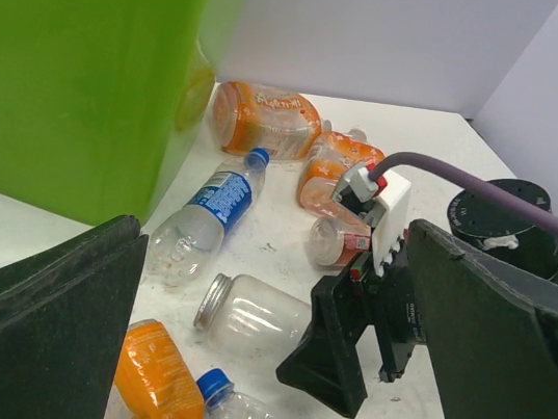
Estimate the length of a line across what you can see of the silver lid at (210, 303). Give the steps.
Physical span ≈ 5.1 cm
Edge pixels: (197, 327), (226, 276)
Span in the image = √((226 - 197)² + (327 - 276)²) = 59 px
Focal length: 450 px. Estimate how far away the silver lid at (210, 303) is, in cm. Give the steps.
Depth = focal length × physical span / span in the image = 450 × 5.1 / 59 = 38.9 cm
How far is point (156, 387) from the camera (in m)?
0.322
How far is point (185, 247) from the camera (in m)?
0.428
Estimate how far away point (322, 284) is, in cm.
29.9
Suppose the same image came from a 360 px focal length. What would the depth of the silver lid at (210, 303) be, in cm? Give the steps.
Depth = focal length × physical span / span in the image = 360 × 5.1 / 59 = 31.1 cm
